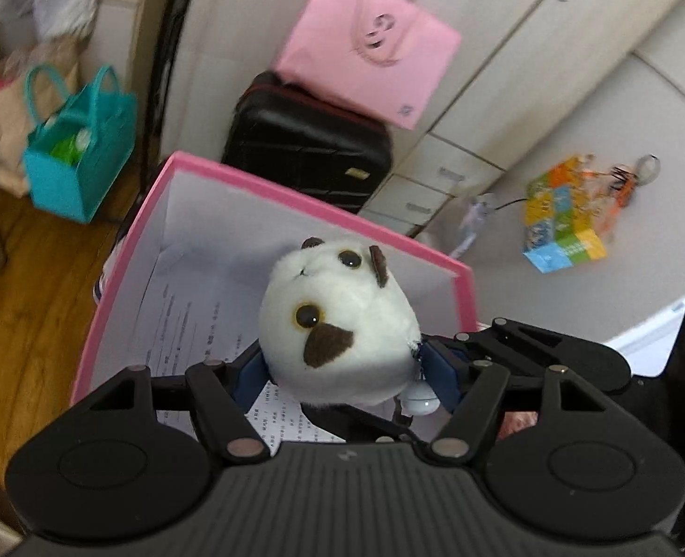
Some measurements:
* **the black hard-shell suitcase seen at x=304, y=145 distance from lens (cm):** 65.8
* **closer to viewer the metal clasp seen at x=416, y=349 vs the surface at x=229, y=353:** metal clasp seen at x=416, y=349
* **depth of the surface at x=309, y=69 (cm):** 58.3
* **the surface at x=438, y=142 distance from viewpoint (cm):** 93.9
